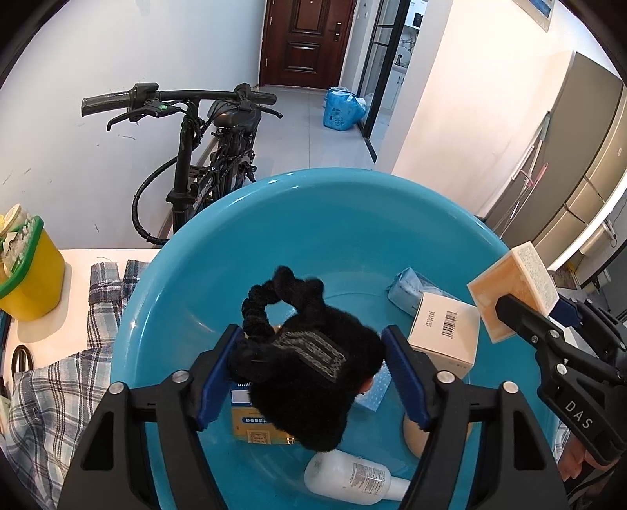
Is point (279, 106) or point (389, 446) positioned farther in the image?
point (279, 106)

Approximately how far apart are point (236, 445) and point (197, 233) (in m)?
0.15

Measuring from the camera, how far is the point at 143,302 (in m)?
0.11

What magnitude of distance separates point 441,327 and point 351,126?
2.45 metres

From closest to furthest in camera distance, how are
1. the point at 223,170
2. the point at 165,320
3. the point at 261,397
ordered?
1. the point at 261,397
2. the point at 165,320
3. the point at 223,170

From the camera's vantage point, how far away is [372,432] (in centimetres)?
16.1

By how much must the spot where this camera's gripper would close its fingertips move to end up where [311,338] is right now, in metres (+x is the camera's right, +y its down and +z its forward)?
(0.000, -0.003, -0.030)

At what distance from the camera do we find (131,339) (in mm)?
97

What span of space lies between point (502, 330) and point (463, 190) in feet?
5.37

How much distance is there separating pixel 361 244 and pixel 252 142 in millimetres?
1111

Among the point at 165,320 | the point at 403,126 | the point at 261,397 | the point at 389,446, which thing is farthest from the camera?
the point at 403,126

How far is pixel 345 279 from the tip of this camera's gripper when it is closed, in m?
0.11

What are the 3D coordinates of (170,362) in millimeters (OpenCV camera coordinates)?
(-84, 57, 116)

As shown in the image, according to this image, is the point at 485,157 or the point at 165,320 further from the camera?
the point at 485,157

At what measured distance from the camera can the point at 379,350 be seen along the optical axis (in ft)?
0.34

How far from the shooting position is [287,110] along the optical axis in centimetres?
228.1

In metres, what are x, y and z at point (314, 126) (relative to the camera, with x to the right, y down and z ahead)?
(0.011, -1.361, 2.090)

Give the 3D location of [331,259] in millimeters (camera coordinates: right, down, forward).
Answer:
(18, -6, 230)

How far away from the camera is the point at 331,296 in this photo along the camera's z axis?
22.4cm

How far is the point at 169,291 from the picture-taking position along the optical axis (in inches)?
4.86

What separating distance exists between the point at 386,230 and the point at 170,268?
185 millimetres

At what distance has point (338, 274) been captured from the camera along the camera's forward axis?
23.4 centimetres

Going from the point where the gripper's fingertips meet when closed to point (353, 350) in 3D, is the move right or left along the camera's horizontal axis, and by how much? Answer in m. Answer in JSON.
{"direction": "right", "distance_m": 0.018}

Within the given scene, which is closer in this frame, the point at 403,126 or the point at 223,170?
the point at 223,170

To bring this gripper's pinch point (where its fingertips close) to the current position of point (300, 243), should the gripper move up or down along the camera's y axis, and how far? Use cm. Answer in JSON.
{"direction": "up", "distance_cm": 5.3}

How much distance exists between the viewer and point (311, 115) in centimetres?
226.4

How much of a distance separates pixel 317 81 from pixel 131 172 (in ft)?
10.72
